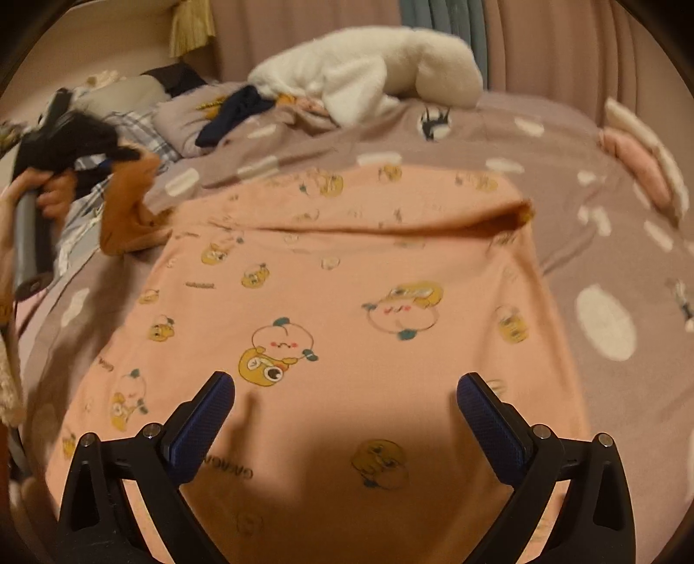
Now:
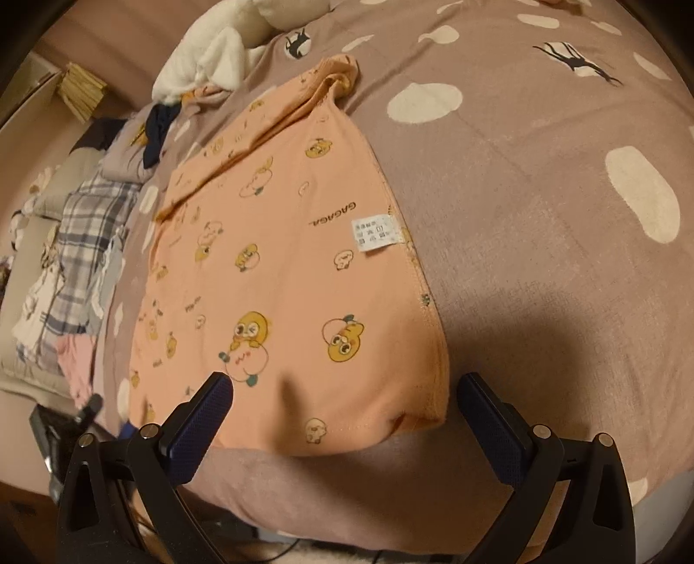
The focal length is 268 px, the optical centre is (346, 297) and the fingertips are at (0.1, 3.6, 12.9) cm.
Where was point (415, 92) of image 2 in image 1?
[600, 301]
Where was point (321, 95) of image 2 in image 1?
[505, 227]
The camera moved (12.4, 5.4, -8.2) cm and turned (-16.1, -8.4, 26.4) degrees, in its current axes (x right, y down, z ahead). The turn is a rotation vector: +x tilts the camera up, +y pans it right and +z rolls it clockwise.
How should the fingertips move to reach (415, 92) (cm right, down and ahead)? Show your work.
In image 1: (600, 301)
Lens distortion: too large to triangulate
Depth by eye ≈ 17.0 cm
Right of the camera ≈ 5.8 cm
Down from the camera ≈ -17.2 cm
From the fingertips = (right, down, depth) − fingertips = (5.8, -17.2, 17.0) − (0.1, 3.6, 12.9) = (5.7, -20.8, 4.1) cm
If I closed now, would that point be between the fingertips? no
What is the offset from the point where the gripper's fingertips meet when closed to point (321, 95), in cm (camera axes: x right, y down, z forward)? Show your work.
In image 1: (505, 227)
Lens distortion: too large to triangulate
Depth by eye ≈ 20.7 cm
Right of the camera ≈ -2.4 cm
Down from the camera ≈ -19.8 cm
From the fingertips = (right, down, depth) − fingertips = (-2.4, -19.8, 20.7) − (0.1, 3.6, 12.9) = (-2.5, -23.4, 7.8) cm
If I closed now, would that point be between the fingertips? no
